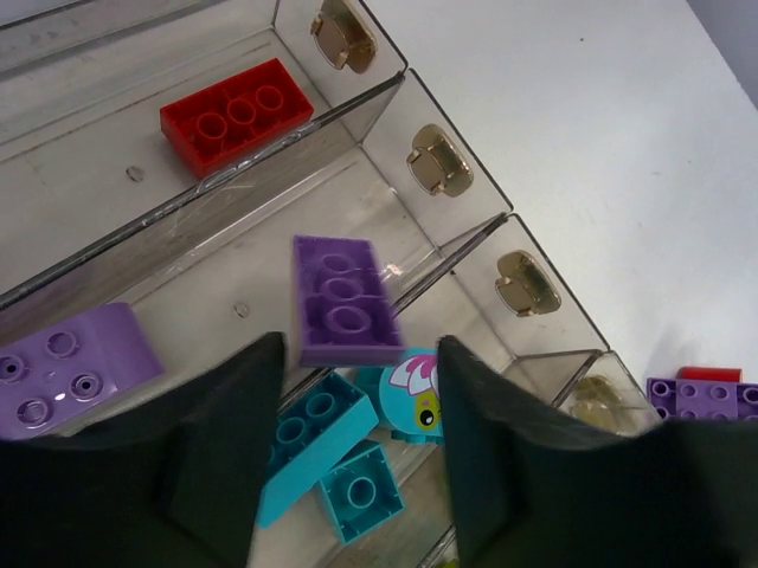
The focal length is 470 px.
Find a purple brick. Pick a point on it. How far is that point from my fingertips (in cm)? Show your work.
Where the fingertips would meet: at (357, 344), depth ≈ 14.9 cm
Purple brick: at (59, 372), depth ≈ 15.2 cm
Forward = object depth - fingertip depth = 15.2 - 14.9 = 0.3 cm
Right of the fingertips ≈ -9.9 cm
Down from the fingertips ≈ 1.0 cm
Straight-line distance = sqrt(forward^2 + right^2 + down^2) = sqrt(0.3^2 + (-9.9)^2 + 1.0^2) = 10.0 cm
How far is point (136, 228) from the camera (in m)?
0.152
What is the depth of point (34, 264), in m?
0.189
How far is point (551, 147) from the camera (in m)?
0.319
